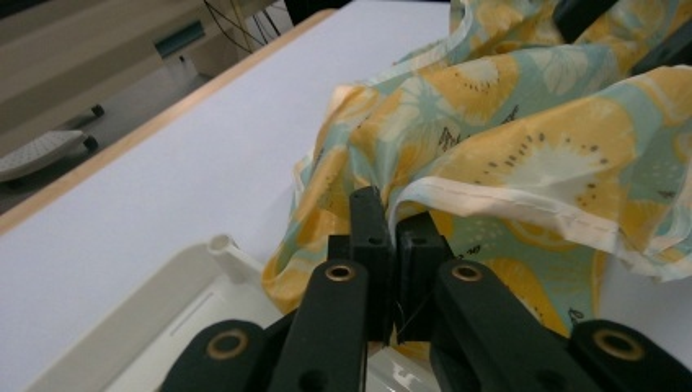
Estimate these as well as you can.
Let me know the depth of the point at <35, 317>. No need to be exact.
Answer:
26 cm
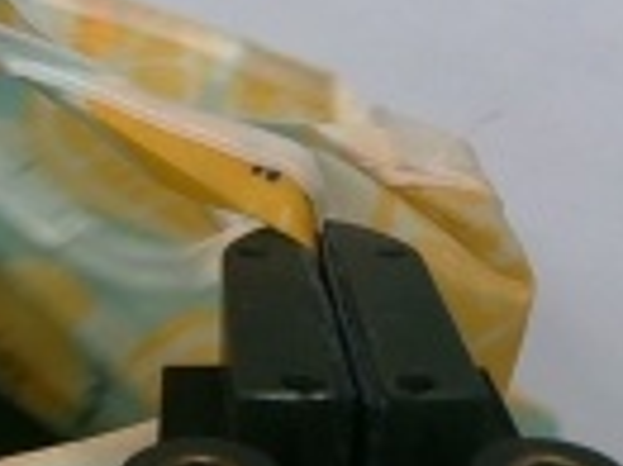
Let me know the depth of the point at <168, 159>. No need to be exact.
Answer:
16 cm
